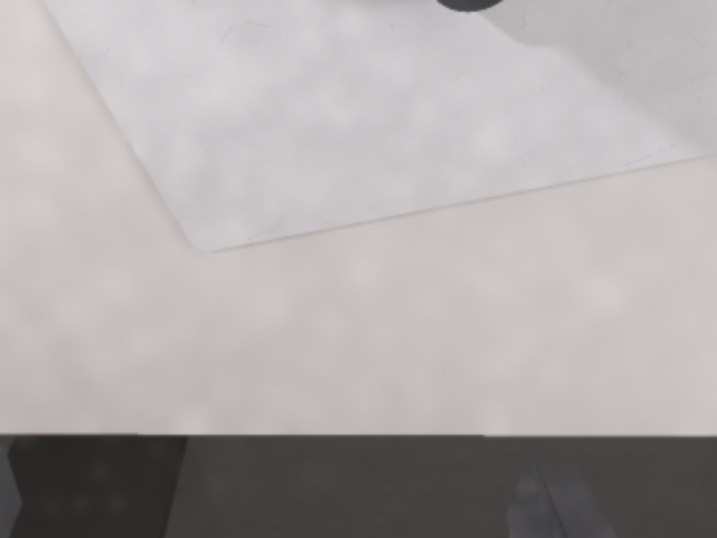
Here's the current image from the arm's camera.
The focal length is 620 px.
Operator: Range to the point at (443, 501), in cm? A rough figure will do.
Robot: I'd say 200 cm.
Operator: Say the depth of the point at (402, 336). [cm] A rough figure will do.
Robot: That's 38 cm.
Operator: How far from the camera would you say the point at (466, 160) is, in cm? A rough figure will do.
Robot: 29 cm.
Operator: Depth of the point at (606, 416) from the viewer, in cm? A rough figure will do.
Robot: Maybe 43 cm.
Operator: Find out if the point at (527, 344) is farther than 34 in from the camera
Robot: No.
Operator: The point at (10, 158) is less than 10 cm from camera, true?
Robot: No.
